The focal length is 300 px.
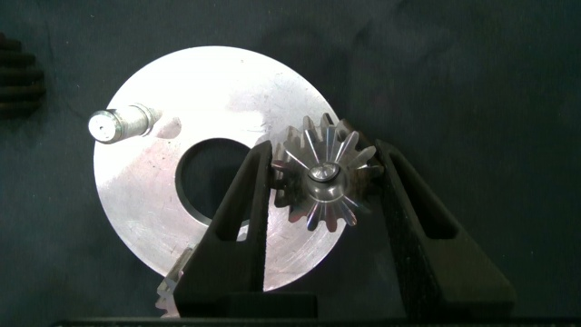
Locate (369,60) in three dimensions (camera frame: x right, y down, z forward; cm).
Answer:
(3.6, -5.0, 14.2)

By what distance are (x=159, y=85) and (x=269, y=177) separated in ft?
0.265

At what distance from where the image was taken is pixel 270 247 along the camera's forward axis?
0.532 ft

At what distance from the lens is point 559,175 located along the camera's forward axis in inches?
6.06

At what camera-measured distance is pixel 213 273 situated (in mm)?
68

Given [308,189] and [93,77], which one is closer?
[308,189]

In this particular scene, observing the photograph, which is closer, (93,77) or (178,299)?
(178,299)

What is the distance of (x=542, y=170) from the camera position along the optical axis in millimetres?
154

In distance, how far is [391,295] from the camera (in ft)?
0.584

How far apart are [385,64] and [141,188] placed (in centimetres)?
14.1

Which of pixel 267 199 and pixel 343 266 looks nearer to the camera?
pixel 267 199

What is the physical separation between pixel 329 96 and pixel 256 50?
1.65 inches

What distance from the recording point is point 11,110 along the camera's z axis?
14.5cm

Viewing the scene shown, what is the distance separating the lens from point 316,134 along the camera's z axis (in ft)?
0.355

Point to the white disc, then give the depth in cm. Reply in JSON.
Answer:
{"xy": [145, 218], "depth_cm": 16.0}

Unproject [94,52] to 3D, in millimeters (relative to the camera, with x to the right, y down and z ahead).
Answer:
(-100, -56, 146)

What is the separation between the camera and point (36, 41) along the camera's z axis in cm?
14.6

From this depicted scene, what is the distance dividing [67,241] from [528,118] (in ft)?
0.870
